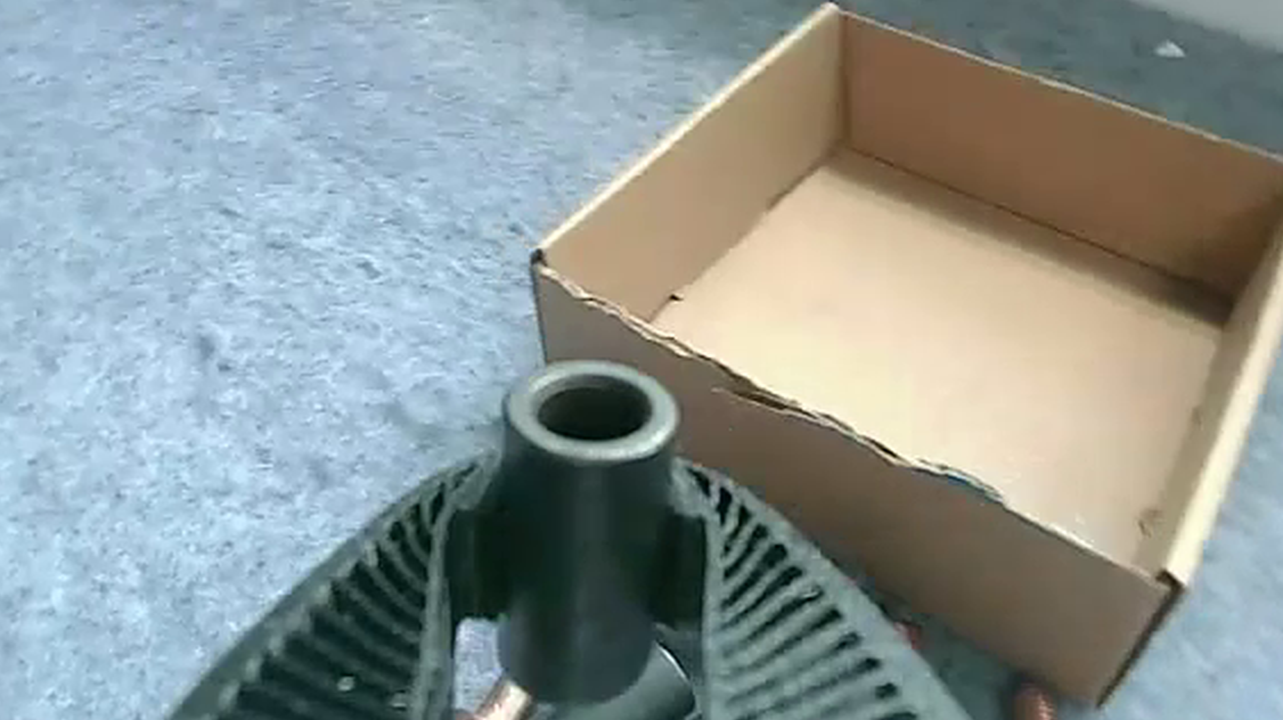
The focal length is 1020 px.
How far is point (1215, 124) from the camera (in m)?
0.377
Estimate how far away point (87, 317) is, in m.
0.308
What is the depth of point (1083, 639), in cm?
20.6
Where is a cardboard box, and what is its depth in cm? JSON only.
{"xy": [955, 301], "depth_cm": 30.9}
